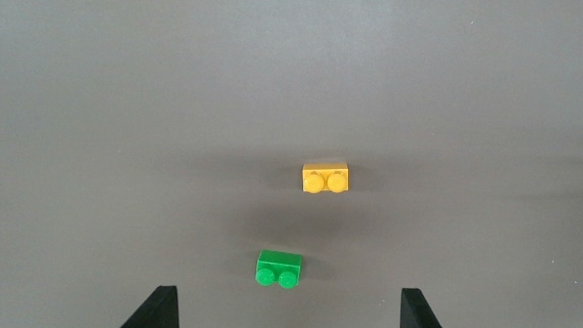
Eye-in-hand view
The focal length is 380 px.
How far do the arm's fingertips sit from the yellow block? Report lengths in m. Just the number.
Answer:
0.350
